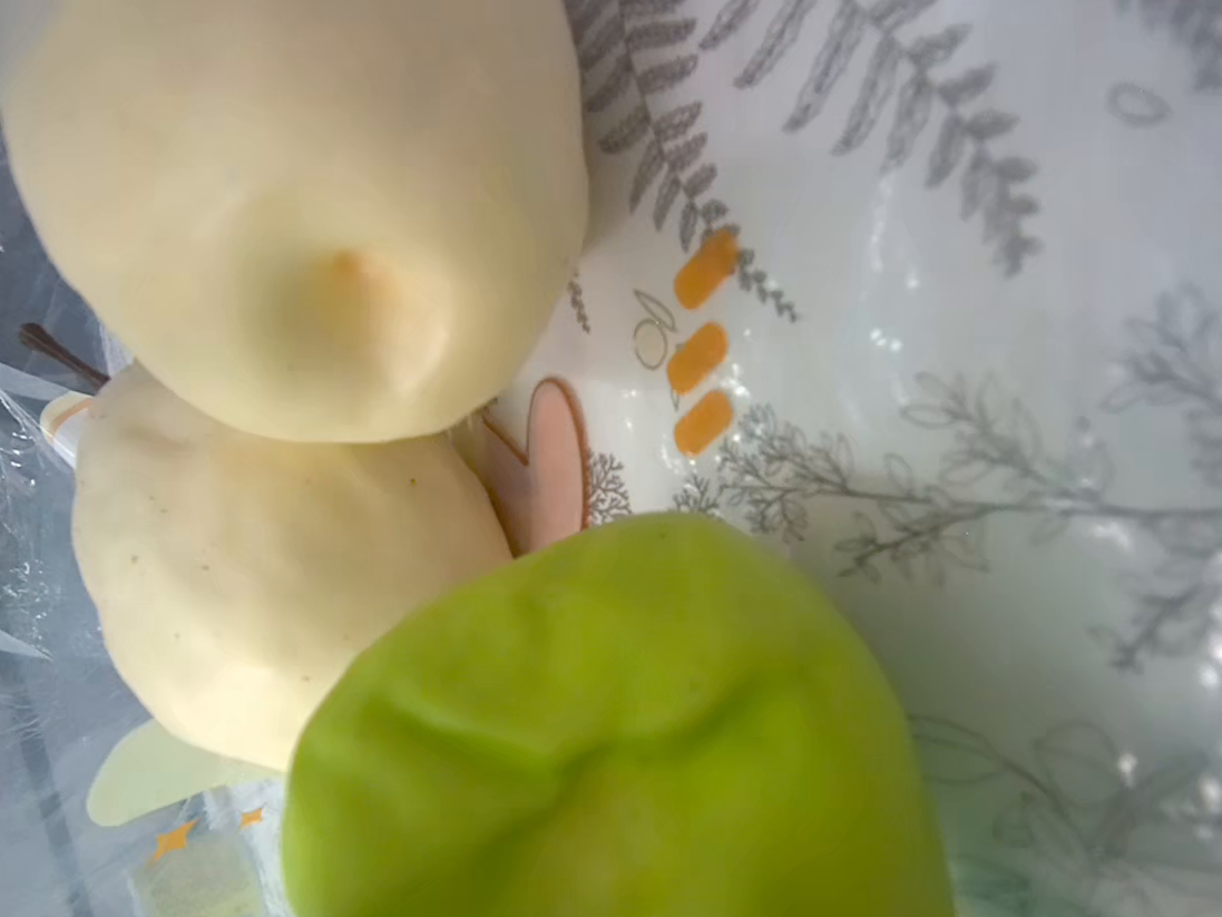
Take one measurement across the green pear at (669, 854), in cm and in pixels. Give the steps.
Physical size ≈ 6.5 cm
Opposite edges: (289, 895), (936, 826)
Size in pixels = √((936 − 289)² + (895 − 826)²) = 651 px
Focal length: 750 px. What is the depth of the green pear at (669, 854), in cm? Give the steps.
Depth = focal length × physical size / size in pixels = 750 × 6.5 / 651 = 7.5 cm
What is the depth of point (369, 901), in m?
0.070
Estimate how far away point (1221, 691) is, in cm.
7.4
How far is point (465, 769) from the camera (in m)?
0.073
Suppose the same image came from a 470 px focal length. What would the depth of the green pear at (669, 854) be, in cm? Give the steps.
Depth = focal length × physical size / size in pixels = 470 × 6.5 / 651 = 4.7 cm
